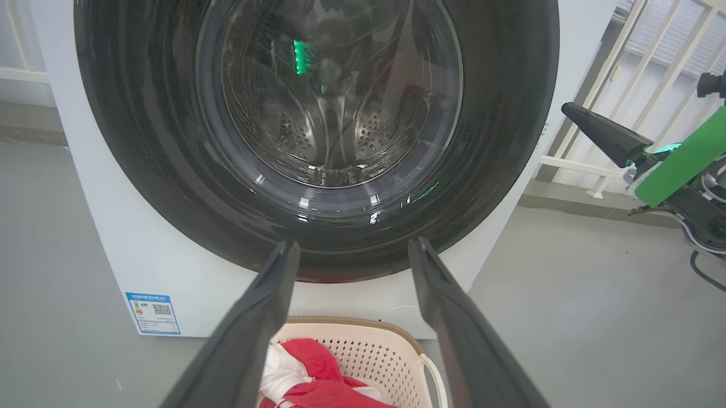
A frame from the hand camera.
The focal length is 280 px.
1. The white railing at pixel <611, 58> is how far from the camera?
51.3 inches.
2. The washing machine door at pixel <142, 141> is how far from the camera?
11.4 inches.
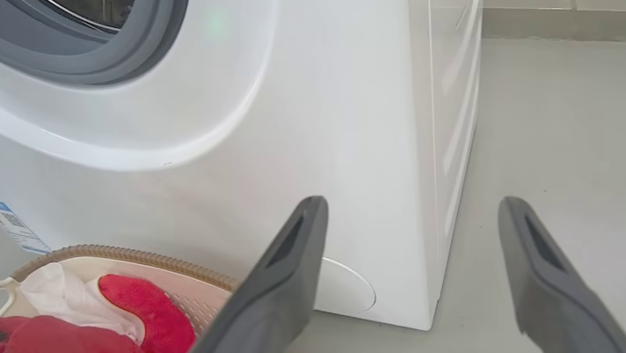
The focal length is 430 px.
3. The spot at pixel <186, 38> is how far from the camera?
13.3 inches.
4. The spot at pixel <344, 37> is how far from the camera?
10.2 inches.
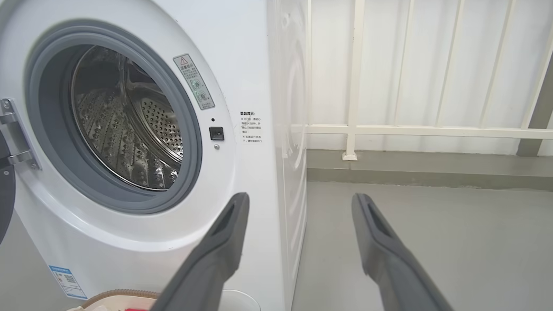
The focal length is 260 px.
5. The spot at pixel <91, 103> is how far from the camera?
28.7 inches.
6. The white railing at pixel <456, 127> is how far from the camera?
48.2 inches.
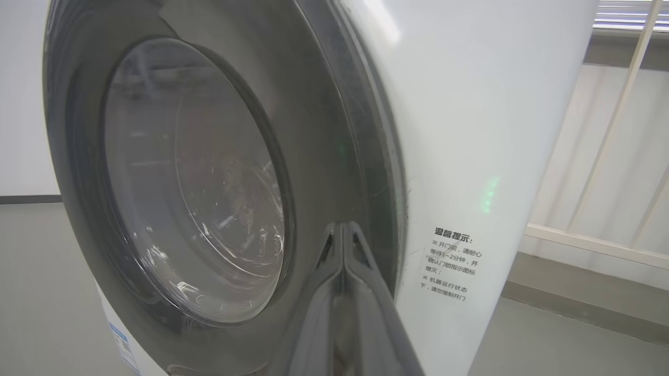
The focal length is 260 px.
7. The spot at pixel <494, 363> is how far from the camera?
24.5 inches.
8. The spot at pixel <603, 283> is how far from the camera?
32.2 inches.
